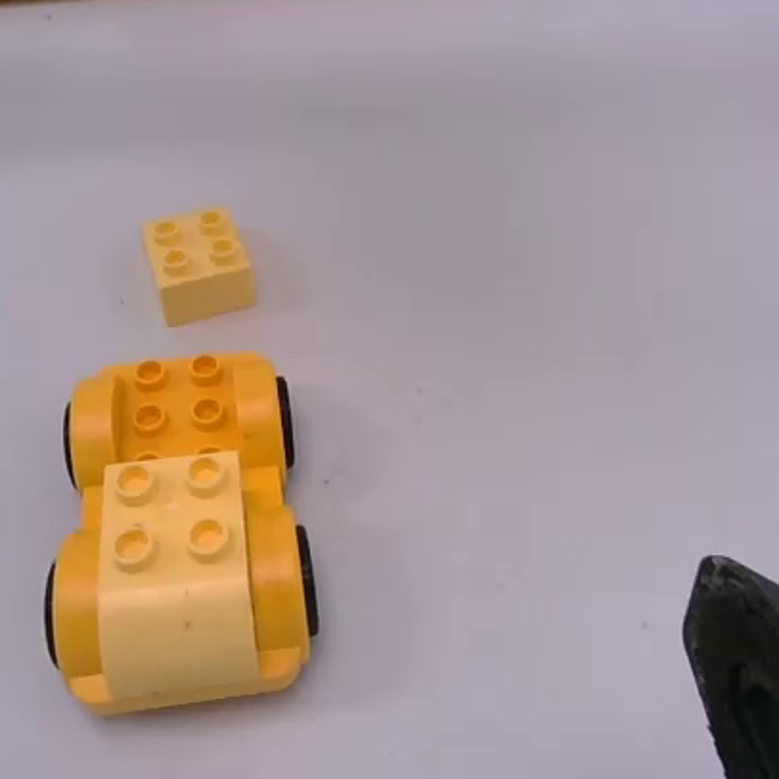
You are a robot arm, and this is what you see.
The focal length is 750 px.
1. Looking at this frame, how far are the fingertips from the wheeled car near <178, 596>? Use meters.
0.074 m
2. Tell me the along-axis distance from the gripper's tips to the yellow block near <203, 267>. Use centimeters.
16.7 cm
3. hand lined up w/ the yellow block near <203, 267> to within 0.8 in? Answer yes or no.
No
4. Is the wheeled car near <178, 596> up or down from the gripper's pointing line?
Down
